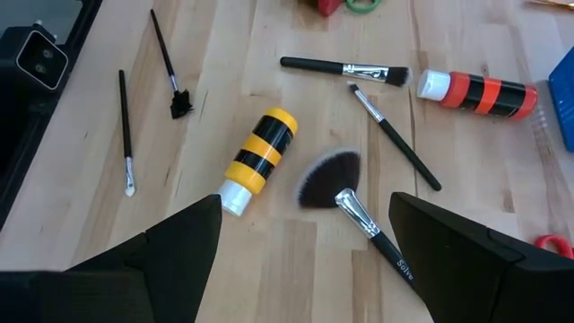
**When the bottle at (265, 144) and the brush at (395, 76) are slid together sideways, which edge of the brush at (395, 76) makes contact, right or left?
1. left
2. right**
1.

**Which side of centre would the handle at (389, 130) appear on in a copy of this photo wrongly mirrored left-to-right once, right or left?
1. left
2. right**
1.

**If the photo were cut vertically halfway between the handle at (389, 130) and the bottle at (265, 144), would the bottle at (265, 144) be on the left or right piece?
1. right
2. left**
2.

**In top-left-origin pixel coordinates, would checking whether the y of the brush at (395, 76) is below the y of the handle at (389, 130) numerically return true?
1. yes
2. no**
1.

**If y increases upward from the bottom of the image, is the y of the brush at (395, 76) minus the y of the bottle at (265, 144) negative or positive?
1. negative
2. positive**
2.

